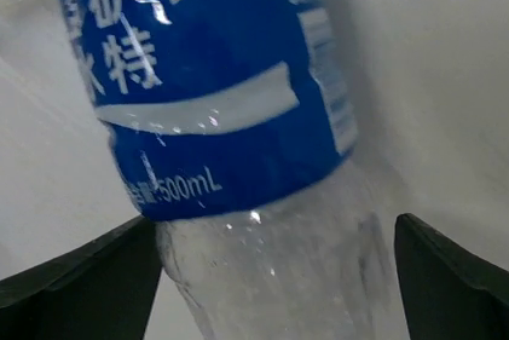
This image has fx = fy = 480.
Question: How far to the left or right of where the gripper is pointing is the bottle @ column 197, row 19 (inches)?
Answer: About 0.6 in left, I think.

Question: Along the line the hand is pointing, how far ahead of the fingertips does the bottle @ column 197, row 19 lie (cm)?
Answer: About 0.6 cm along the axis.

